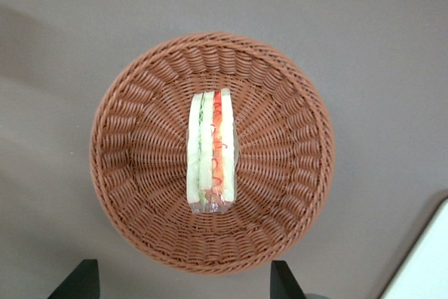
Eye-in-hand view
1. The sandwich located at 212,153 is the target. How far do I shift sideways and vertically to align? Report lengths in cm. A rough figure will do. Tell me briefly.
Approximately 2 centimetres right and 5 centimetres up.
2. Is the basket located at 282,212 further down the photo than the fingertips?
No.
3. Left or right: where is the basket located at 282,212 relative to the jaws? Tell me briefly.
Going by the photo, right.
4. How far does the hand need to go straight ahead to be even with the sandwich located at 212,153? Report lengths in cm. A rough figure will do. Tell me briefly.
That'd be 14 centimetres.
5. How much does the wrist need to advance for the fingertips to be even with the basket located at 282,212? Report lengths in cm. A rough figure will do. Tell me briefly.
Estimated 22 centimetres.
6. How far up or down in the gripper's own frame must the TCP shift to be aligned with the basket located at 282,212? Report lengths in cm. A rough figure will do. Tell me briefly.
The gripper should go 4 centimetres down.
